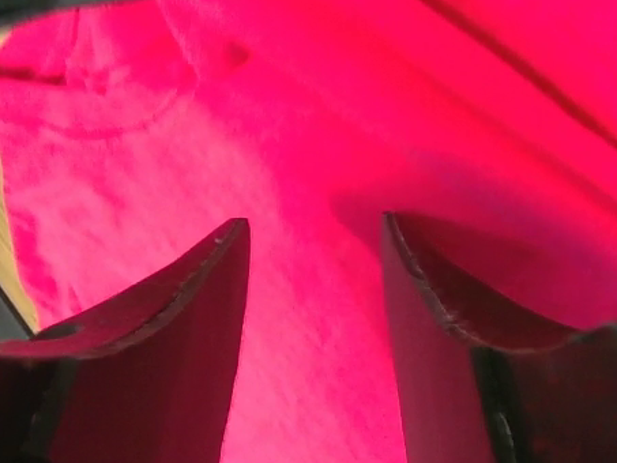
teleop check: sideways distance from claw to the red cloth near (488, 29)? A rough figure will do.
Something like 37 mm to the right.

From the tips of the fingers, how far forward along the approach axis is the red cloth? A rough figure will do.
10 mm along the approach axis.

